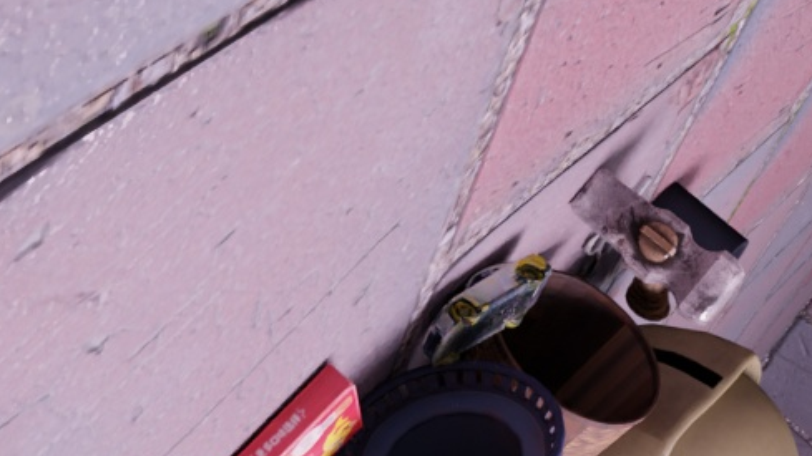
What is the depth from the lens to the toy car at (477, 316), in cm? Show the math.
Edge pixels: (421, 340), (551, 270)
Physical span across the view ≈ 9.2 cm
Span in the image = √((551 - 421)² + (340 - 270)²) = 148 px
Focal length ≈ 1520 px
Depth = focal length · physical span / span in the image = 1520 · 9.2 / 148 = 94.5 cm
